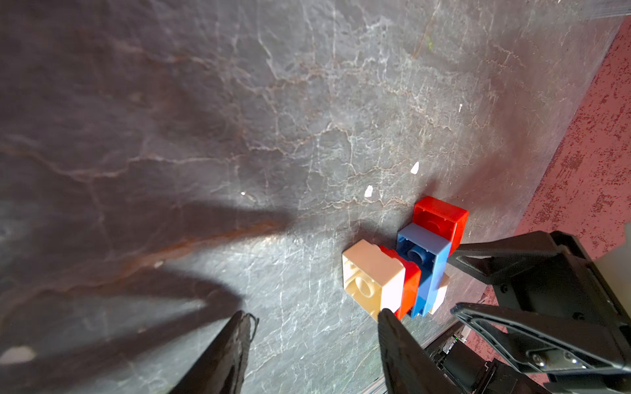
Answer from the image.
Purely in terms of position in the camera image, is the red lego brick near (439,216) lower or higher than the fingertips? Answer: higher
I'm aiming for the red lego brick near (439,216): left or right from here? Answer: right
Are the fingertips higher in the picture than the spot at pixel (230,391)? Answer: yes
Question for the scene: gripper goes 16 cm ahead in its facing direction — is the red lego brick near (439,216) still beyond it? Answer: no
